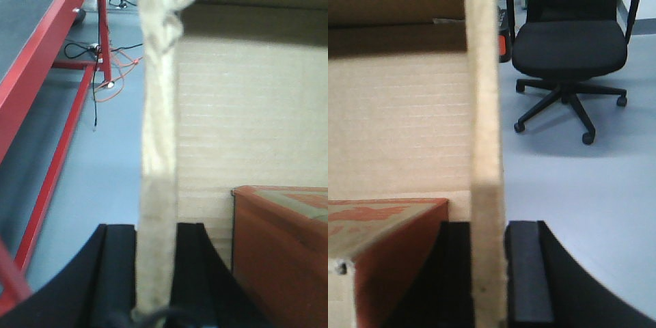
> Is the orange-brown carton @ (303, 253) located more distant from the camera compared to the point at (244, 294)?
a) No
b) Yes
b)
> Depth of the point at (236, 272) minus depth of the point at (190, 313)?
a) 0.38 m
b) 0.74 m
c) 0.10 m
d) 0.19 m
d)
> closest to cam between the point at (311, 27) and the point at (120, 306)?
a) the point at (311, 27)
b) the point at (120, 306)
b)
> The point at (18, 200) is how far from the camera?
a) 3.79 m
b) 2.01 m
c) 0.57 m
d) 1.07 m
d)
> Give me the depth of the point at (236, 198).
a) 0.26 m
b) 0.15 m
a)
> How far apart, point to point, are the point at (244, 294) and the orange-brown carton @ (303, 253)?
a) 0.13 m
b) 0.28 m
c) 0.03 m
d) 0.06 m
a)
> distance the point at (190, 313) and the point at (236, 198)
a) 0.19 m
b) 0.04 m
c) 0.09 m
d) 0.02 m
a)
